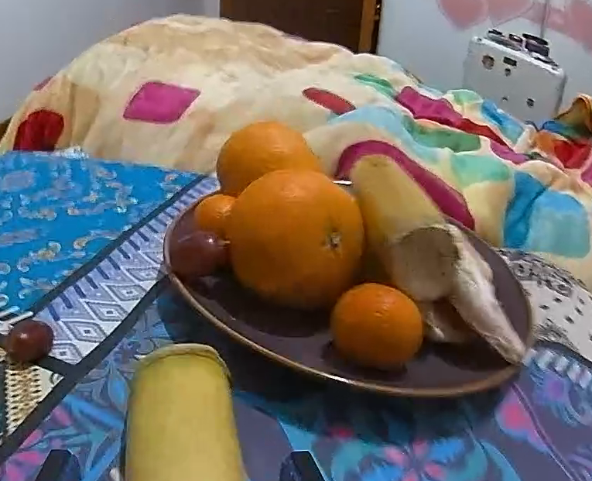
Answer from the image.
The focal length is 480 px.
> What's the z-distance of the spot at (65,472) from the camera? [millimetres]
88 millimetres
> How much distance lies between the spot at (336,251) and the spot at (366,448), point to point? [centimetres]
8.0 centimetres
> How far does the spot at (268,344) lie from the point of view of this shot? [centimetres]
18.5 centimetres
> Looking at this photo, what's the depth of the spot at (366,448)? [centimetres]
16.5 centimetres
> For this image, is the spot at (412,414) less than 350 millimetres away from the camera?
yes
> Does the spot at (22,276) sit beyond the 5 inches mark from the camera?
yes
